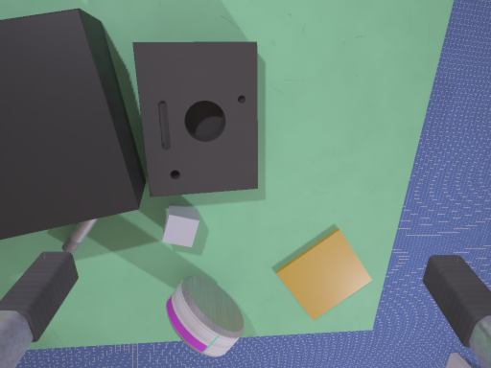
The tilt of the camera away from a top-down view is 21°.
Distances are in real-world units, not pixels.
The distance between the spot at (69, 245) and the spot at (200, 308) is 15 centimetres.
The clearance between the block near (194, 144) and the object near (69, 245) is 6 centimetres.
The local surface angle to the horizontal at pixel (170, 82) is 0°.
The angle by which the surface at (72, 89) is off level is 0°.
